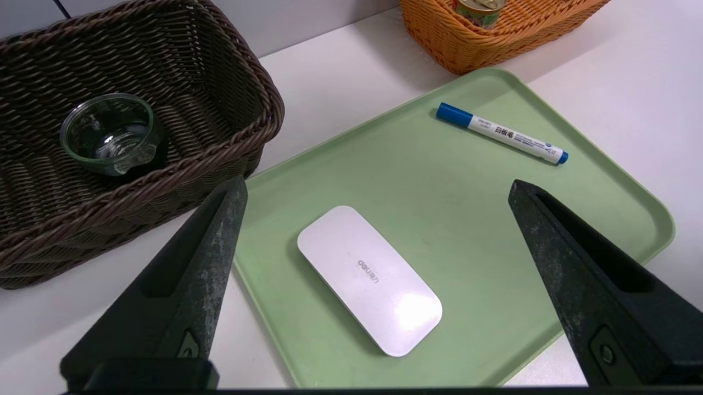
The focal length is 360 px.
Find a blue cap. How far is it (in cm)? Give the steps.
Location: (450, 114)
Edges: (437, 109), (470, 122)
Apparent size = √((470 − 437)² + (122 − 109)²) = 35 px
True size ≈ 3.8 cm
Depth = focal length × true size ÷ apparent size = 360 × 3.8 ÷ 35 = 39.1 cm
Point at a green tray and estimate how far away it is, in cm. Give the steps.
Location: (418, 171)
Edges: (389, 112), (516, 370)
Apparent size = √((516 − 389)² + (370 − 112)²) = 288 px
True size ≈ 27.6 cm
Depth = focal length × true size ÷ apparent size = 360 × 27.6 ÷ 288 = 34.5 cm
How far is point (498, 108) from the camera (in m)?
0.41
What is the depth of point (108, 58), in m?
0.33
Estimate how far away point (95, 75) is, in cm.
33.5
